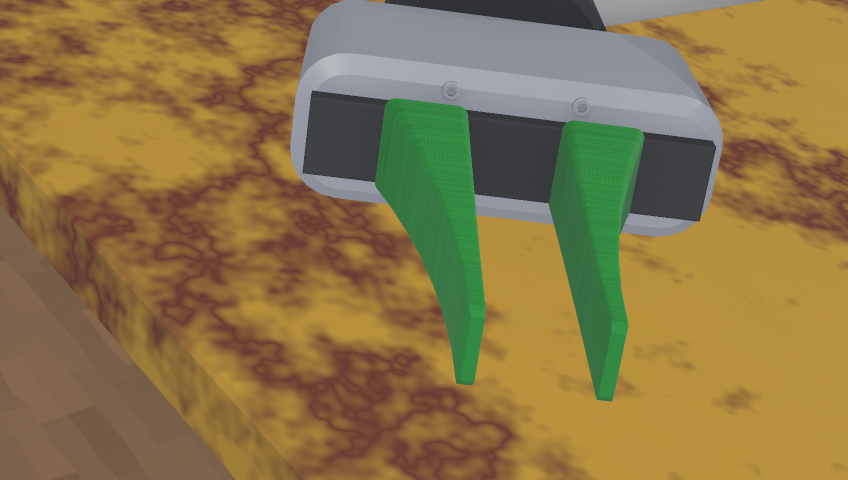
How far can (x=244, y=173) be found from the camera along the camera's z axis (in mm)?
612

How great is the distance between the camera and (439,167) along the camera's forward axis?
0.349 m

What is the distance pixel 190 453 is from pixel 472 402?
1257mm

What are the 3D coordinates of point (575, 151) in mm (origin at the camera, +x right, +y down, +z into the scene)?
(37, -22, 370)

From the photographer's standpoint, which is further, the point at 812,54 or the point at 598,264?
the point at 812,54

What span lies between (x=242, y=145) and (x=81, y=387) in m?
1.215

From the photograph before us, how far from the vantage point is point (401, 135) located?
0.371 m

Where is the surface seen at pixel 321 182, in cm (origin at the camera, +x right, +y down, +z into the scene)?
(-2.7, -1.5, 39.9)

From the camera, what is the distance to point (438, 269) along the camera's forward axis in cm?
33.1

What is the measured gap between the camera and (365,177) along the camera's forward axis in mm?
392

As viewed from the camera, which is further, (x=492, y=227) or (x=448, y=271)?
(x=492, y=227)

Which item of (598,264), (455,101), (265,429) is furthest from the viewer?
(265,429)

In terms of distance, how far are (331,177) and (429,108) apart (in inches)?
1.40

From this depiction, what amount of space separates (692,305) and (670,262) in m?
0.031

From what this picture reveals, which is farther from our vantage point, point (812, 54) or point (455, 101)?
point (812, 54)

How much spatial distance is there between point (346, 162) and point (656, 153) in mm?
80

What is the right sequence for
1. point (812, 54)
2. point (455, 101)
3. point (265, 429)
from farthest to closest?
point (812, 54), point (265, 429), point (455, 101)

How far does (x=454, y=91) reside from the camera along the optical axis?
38.9cm

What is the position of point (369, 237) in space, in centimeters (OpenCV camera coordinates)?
(-2.1, -0.1, 59.1)

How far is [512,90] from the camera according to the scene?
1.282 ft

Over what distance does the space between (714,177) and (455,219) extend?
0.107 meters

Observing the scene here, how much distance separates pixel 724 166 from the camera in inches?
28.16

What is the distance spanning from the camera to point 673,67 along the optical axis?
420 millimetres
